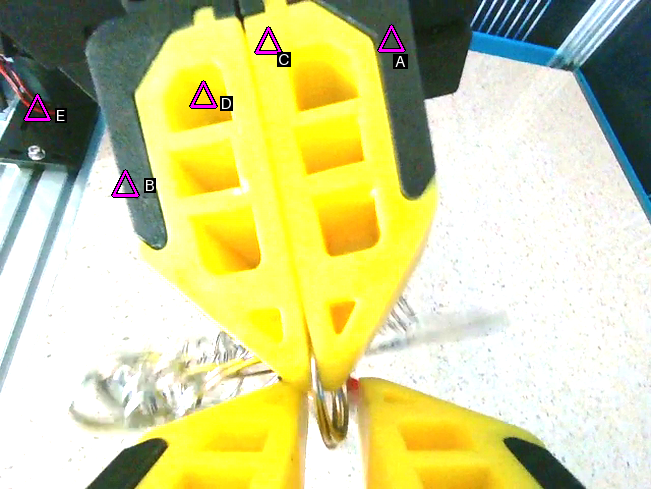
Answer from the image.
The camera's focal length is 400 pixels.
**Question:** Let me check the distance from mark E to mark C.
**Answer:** 44.7 cm

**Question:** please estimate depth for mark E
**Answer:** 39.3 cm

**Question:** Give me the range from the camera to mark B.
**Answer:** 6.6 cm

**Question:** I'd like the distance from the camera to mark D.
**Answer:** 6.8 cm

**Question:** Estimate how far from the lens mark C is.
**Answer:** 6.3 cm

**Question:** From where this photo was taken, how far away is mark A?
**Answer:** 6.1 cm

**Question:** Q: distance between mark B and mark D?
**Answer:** 2.0 cm

